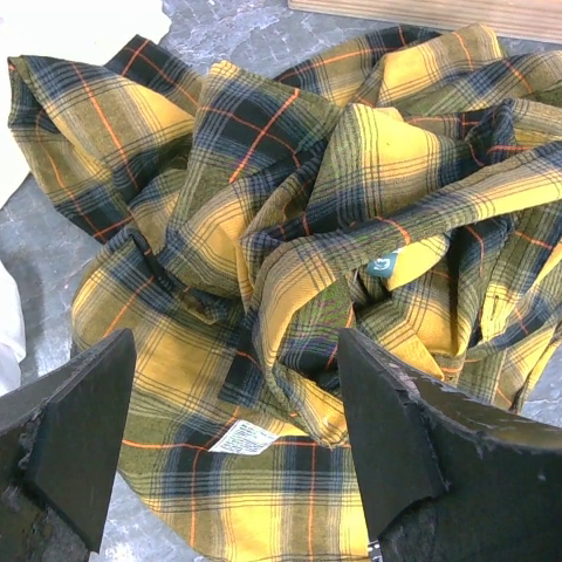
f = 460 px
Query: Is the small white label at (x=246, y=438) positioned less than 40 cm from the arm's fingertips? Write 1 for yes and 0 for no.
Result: 1
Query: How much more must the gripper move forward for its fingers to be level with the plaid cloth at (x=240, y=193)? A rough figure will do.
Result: Estimated 5 in.
